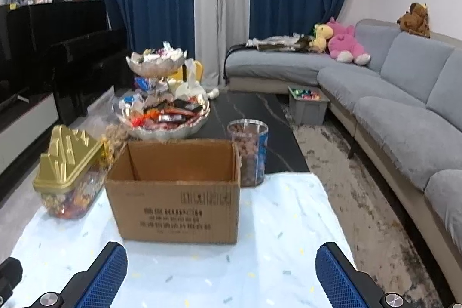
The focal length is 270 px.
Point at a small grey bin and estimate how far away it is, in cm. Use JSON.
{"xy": [308, 103], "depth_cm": 178.9}
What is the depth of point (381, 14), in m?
2.04
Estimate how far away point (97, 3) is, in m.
2.18
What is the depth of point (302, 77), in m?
1.94
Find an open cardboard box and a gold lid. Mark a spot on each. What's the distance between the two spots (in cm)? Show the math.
Open cardboard box: at (177, 193), depth ≈ 42.3 cm
Gold lid: at (69, 176), depth ≈ 51.0 cm
Offset across the image ≈ 26.0 cm
Depth offset = 51.0 - 42.3 = 8.7 cm
Total distance = sqrt(offset across the image^2 + depth offset^2) = sqrt(26.0^2 + 8.7^2) = 27.4 cm
